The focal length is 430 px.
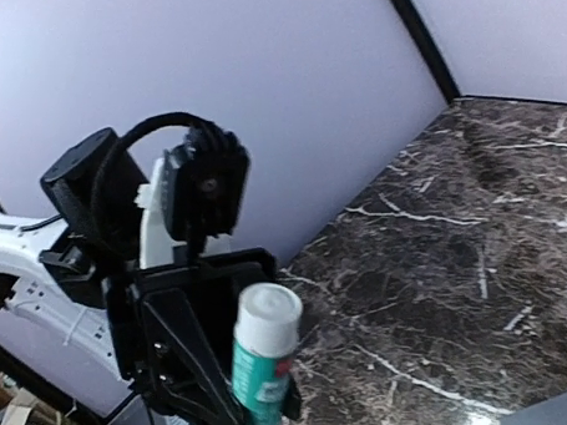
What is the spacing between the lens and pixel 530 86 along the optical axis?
26.36 inches

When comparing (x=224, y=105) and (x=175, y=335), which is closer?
(x=175, y=335)

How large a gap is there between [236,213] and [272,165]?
54.9 cm

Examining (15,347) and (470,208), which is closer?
(470,208)

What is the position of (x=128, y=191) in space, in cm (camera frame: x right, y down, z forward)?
(-9.8, -1.4, 26.0)

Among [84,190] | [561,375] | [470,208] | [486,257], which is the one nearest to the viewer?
[84,190]

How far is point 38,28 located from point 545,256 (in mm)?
772

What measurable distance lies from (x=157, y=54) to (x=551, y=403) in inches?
27.48

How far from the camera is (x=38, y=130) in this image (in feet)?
1.93

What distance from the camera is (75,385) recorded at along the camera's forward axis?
692 mm

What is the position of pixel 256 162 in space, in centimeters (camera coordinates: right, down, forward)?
(-4.8, -8.7, 74.1)

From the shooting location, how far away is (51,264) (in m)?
0.32

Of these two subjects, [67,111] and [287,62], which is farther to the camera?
[287,62]

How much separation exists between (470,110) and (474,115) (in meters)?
0.03

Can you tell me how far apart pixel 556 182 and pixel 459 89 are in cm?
42.2

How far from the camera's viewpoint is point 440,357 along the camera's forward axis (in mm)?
430

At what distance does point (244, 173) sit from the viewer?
0.641 feet

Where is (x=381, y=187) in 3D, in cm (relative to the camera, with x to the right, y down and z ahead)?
(17.6, -4.6, 75.4)

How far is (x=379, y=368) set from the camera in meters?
0.47

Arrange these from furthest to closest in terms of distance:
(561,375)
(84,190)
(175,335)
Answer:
(561,375)
(84,190)
(175,335)

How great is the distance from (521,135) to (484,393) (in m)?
0.44

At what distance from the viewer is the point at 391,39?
800mm

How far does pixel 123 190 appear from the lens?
25.7cm
